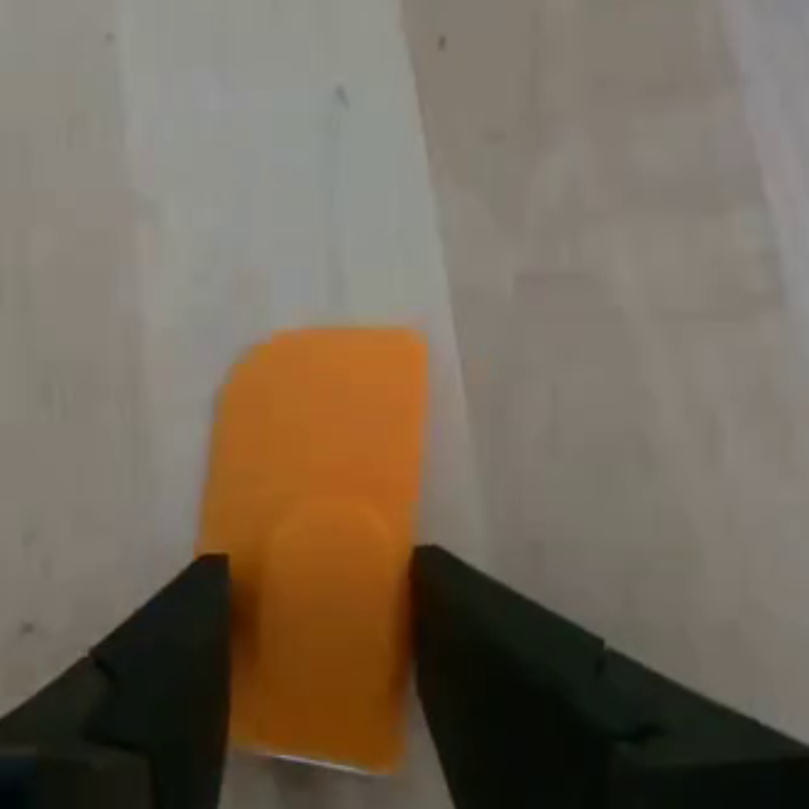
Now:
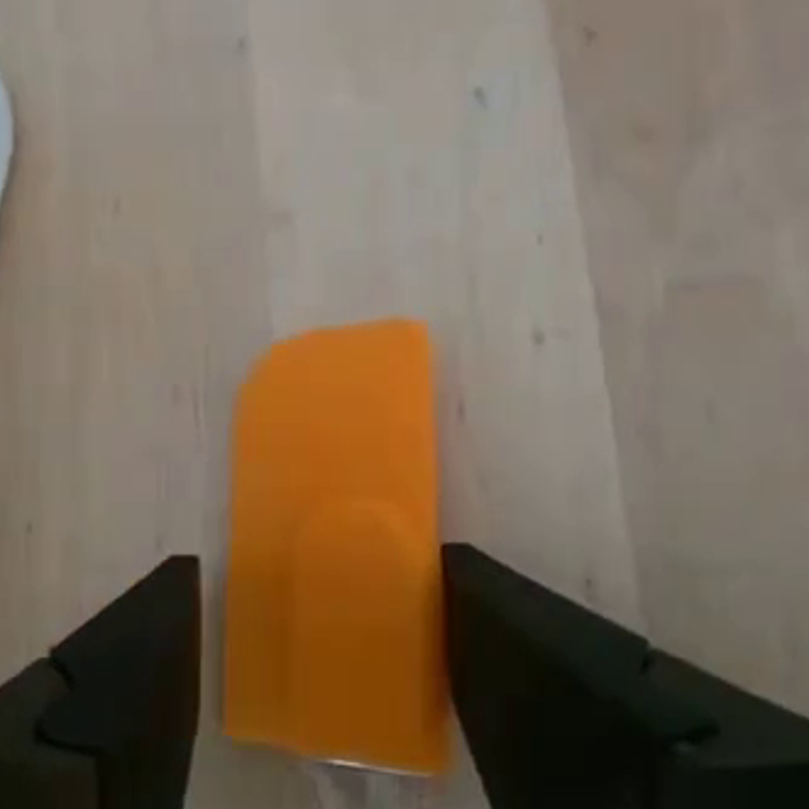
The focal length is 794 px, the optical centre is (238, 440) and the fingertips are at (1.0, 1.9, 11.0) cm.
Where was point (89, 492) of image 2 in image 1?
out of view
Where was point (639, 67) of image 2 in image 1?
[485, 74]
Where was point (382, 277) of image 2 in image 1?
[251, 275]
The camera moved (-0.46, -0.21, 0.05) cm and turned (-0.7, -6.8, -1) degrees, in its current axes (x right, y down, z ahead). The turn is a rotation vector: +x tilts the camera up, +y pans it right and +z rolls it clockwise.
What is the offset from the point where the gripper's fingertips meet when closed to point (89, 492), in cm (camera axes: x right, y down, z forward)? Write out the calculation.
In image 1: out of view, so can't triangulate
Depth ≈ 11.4 cm
Right of the camera = (x − centre x) × depth ÷ focal length = (89 − 238) × 11.4 ÷ 794 = -2.1 cm
Down from the camera = (y − centre y) × depth ÷ focal length = (492 − 440) × 11.4 ÷ 794 = 0.7 cm
Offset = (right, down, depth) − fingertips = (-2.1, 0.7, 11.4) − (1.0, 1.9, 11.0) = (-3.1, -1.2, 0.4) cm
Between the fingers? maybe
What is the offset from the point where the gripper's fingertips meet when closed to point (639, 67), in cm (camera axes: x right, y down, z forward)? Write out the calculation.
In image 1: (485, 74)
Lens distortion: small
Corrected for the turn = (485, 74) rotated by (0.7, 6.8, 1) degrees = (602, 50)
Shift in x = 602 − 639 = -37 px
Pixels from centre = 602 − 238 = 364 px
Depth = (focal length × move right − pixels from centre × move ahead) ÷ shift = (794 × (-0.46) − 364 × 0.05) ÷ (-37) = (-365.24 − 18.2) ÷ (-37) = -383.44 ÷ (-37) = 10.4 cm
Right of the camera = (x − centre x) × depth ÷ focal length = (639 − 238) × 10.4 ÷ 794 = 5.3 cm
Down from the camera = (y − centre y) × depth ÷ focal length = (67 − 440) × 10.4 ÷ 794 = -4.9 cm
Offset = (right, down, depth) − fingertips = (5.3, -4.9, 10.4) − (1.0, 1.9, 11.0) = (4.3, -6.8, -0.6) cm
Between the fingers? no
